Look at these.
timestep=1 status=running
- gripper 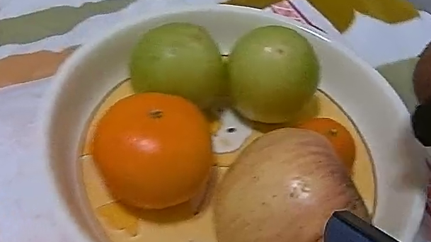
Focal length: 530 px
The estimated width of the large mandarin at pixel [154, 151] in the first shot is 5.7 cm.
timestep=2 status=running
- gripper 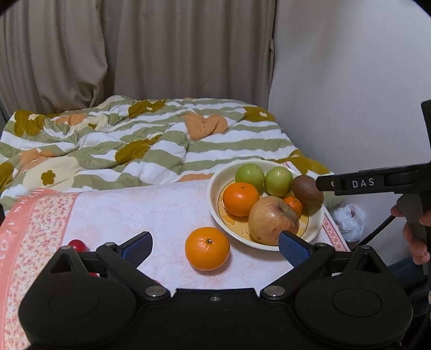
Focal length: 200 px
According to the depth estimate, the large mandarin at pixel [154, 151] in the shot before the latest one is 23.7 cm from the camera.
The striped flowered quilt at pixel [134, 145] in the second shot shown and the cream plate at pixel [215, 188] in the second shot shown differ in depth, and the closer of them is the cream plate.
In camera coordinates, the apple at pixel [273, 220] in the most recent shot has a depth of 24.4 cm.
